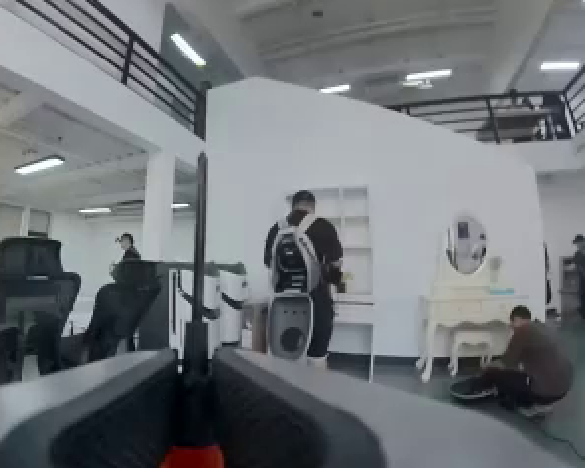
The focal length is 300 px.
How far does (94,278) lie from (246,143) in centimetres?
336.4

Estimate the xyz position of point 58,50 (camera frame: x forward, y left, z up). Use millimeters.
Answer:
(1525, 1691, 1401)

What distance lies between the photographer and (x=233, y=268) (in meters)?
3.099

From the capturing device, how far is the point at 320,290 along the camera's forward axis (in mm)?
2098

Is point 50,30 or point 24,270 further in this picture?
point 50,30

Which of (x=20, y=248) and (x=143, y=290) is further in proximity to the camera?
(x=143, y=290)

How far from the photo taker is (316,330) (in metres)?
2.103

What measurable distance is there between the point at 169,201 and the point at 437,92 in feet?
19.705

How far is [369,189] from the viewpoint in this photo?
128.93 inches

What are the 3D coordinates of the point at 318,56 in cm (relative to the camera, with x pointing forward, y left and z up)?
(568.6, -69.7, 360.1)

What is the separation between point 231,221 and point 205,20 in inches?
127.98

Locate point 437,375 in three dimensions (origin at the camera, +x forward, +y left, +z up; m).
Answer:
(2.845, -1.446, -1.359)

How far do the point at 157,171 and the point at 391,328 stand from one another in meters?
2.925

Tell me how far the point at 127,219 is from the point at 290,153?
2834 millimetres

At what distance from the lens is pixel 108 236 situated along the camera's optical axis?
14.015 ft

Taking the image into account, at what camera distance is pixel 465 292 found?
2946 millimetres

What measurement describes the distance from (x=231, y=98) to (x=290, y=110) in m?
0.857

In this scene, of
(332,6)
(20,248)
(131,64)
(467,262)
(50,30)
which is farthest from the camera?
(332,6)

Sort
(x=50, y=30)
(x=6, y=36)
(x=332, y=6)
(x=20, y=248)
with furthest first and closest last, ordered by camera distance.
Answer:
(x=332, y=6)
(x=50, y=30)
(x=6, y=36)
(x=20, y=248)

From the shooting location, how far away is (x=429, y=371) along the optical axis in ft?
9.204

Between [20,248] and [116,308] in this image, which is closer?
[20,248]

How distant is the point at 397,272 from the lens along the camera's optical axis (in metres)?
3.151

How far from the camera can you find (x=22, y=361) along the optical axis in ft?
2.889
